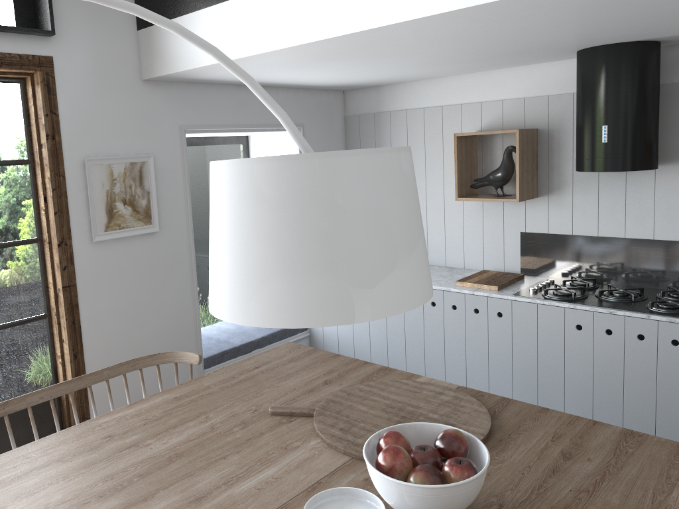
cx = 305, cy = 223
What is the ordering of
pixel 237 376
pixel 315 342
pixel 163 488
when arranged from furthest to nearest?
pixel 315 342
pixel 237 376
pixel 163 488

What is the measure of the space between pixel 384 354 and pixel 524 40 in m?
2.34

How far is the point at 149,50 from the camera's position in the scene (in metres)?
3.40

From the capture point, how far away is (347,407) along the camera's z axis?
2.08m

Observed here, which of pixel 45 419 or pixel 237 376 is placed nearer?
pixel 237 376

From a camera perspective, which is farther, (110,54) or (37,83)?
(110,54)

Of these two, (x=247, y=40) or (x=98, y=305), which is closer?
(x=247, y=40)

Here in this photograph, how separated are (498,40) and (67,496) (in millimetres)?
2555

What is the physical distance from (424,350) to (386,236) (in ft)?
10.3

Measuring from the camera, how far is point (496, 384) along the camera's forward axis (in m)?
3.63

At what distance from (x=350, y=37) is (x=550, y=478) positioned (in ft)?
5.92

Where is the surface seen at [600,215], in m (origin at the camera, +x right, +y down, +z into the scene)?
(1.82, -0.05, 3.63)

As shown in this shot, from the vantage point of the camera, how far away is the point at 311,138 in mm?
4612

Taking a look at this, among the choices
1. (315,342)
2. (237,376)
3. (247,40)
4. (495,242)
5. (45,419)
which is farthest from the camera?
(315,342)

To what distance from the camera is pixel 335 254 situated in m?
0.97

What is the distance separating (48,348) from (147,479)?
187 centimetres

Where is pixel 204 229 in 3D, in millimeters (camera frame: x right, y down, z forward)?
(-800, 52, 4634)

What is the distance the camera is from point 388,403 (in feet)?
6.88

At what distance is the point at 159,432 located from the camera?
6.63 feet

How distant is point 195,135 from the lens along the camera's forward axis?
13.6 ft

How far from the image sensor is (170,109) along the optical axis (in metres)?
3.65

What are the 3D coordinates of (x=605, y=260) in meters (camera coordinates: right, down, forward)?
(1.86, 0.23, 3.64)

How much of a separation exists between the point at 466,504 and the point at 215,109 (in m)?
3.06
